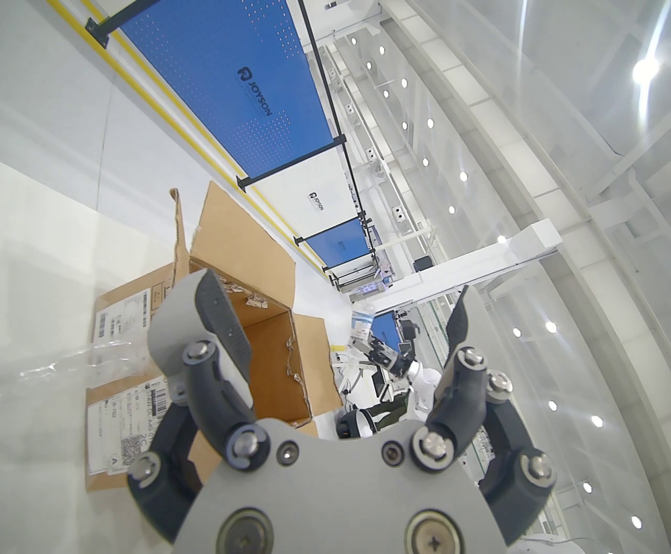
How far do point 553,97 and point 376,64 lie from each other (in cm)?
561.3

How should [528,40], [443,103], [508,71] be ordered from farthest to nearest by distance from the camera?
[443,103]
[508,71]
[528,40]

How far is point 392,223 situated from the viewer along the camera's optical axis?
697.1cm

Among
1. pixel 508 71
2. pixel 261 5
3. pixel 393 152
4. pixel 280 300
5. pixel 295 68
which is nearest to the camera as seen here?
pixel 280 300

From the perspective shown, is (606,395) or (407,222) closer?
(606,395)

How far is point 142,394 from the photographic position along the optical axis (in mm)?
261

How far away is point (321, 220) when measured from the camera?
11.442ft

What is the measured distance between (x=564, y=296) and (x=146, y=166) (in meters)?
6.626

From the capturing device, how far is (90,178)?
1.025 meters

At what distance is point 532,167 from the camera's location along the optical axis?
4757 millimetres

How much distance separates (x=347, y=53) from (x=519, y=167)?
22.391ft

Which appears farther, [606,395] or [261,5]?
[606,395]

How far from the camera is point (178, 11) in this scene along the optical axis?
4.269 ft

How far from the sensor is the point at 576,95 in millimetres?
3709

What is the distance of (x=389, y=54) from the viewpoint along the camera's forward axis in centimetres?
714.0

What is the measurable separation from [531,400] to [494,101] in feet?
22.333

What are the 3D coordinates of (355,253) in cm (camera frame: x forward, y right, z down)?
(460.5, 27.0, -43.2)

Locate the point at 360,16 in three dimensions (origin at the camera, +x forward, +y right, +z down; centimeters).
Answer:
(660.8, 51.9, -735.0)

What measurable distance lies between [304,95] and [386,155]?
6.316 metres

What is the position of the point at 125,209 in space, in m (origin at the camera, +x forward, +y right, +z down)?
(1.146, -1.035, -0.323)

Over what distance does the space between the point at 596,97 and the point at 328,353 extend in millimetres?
5741

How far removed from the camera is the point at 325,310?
4207 millimetres

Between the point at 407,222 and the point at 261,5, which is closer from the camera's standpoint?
the point at 261,5
